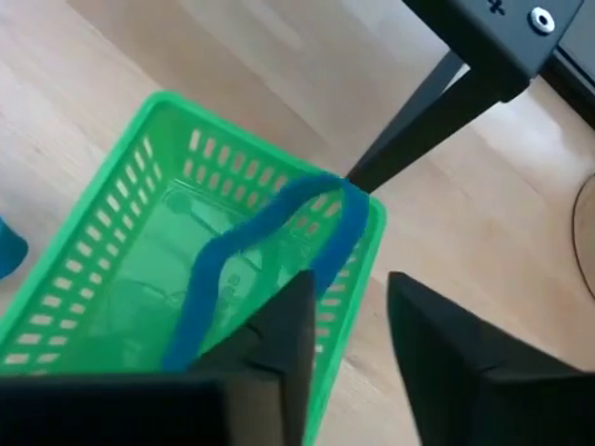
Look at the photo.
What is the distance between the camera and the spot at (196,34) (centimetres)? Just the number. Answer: 24.0
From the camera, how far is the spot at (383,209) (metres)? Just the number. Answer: 0.180
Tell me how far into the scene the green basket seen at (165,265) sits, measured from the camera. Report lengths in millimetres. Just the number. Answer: 200
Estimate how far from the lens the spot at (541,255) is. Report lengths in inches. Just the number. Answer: 11.0
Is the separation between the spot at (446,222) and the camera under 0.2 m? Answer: Nope.
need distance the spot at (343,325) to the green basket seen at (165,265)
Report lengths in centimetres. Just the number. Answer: 9.4
